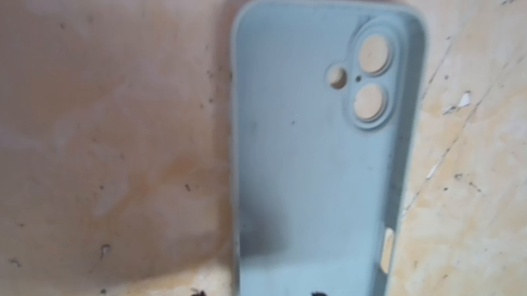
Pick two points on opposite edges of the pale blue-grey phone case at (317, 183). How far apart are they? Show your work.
Real size ~ 7.8 cm
Edge pixels: (232, 183), (404, 183)
Size in pixels = 404 - 232 = 172 px
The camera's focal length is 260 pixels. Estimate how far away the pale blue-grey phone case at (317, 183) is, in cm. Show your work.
Depth = focal length * real size / size in pixels = 260 * 7.8 / 172 = 11.8 cm
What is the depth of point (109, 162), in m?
0.095
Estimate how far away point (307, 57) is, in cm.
9.9
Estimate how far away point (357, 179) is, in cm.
11.7
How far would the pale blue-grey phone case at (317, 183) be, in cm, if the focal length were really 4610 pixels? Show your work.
Depth = focal length * real size / size in pixels = 4610 * 7.8 / 172 = 209.1 cm
